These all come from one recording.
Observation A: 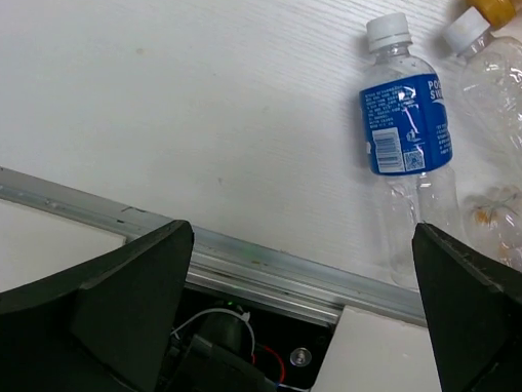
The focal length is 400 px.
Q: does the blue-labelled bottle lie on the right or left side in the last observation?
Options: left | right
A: right
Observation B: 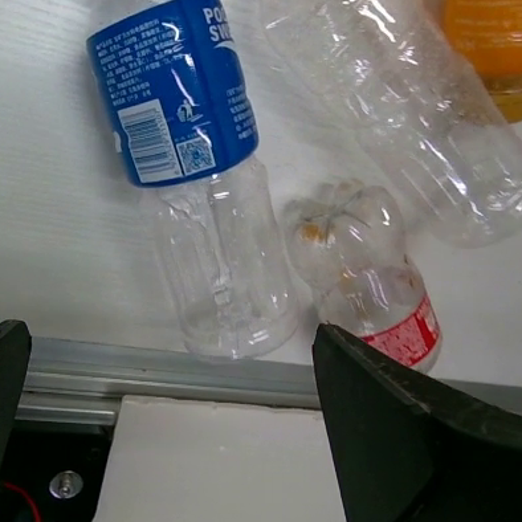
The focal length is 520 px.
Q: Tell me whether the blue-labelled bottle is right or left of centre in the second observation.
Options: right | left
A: left
